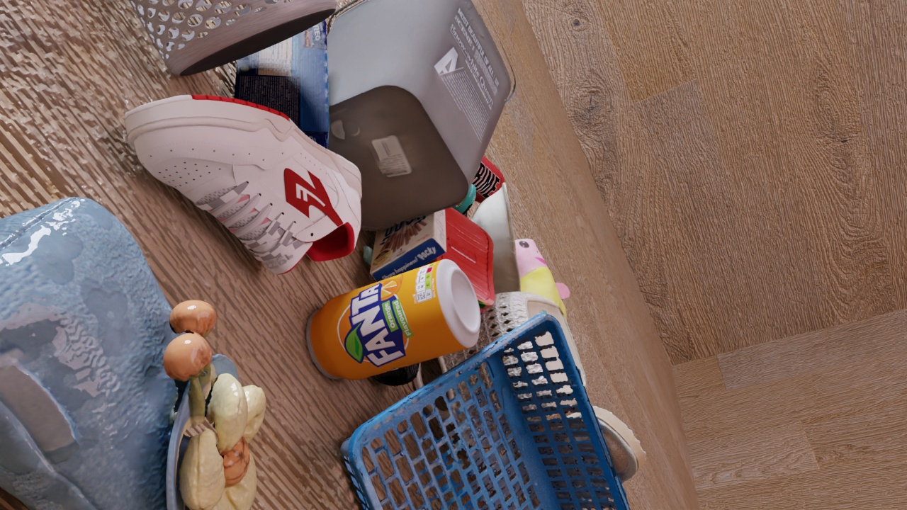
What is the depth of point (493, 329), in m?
0.742
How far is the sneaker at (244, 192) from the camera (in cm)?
51.8
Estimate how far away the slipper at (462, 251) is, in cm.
75.8
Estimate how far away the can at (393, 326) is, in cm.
57.5
